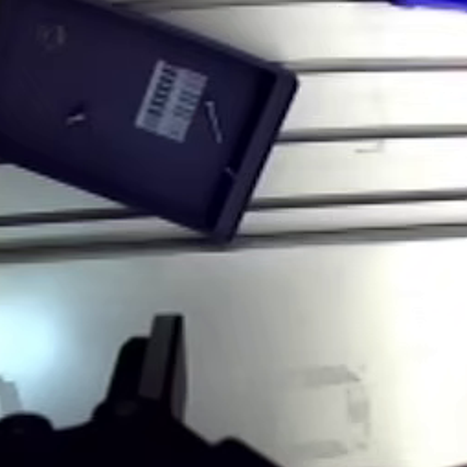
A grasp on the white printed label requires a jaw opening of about 3.6 cm.
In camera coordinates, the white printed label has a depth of 47.9 cm.
